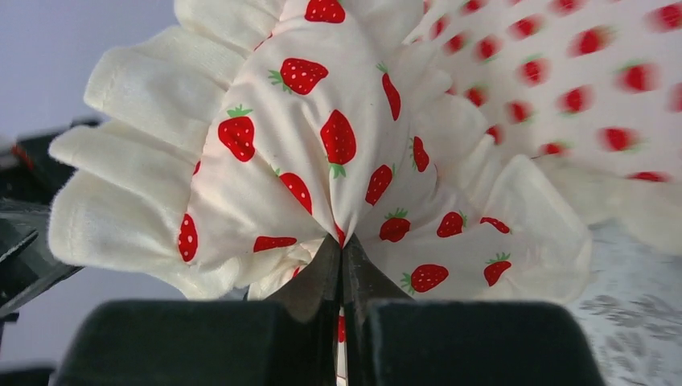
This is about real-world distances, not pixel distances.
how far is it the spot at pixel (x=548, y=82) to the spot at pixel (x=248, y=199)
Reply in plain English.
Straight-line distance, the spot at pixel (x=548, y=82) to the spot at pixel (x=248, y=199): 0.217 metres.
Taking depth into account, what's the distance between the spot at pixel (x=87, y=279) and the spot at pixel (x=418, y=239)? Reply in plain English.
The estimated distance from the spot at pixel (x=418, y=239) to the spot at pixel (x=87, y=279) is 0.747 metres.
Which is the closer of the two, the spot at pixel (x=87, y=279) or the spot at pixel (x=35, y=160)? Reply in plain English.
Of the spot at pixel (x=87, y=279) and the spot at pixel (x=35, y=160), the one in front from the camera's view is the spot at pixel (x=35, y=160).
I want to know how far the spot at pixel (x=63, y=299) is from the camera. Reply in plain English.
The spot at pixel (x=63, y=299) sits 0.646 metres from the camera.
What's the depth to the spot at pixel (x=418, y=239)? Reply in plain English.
Along the camera's viewing axis, the spot at pixel (x=418, y=239) is 0.170 metres out.
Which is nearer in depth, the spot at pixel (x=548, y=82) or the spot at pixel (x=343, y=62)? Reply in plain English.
Depth-wise, of the spot at pixel (x=548, y=82) and the spot at pixel (x=343, y=62), the nearer is the spot at pixel (x=343, y=62).
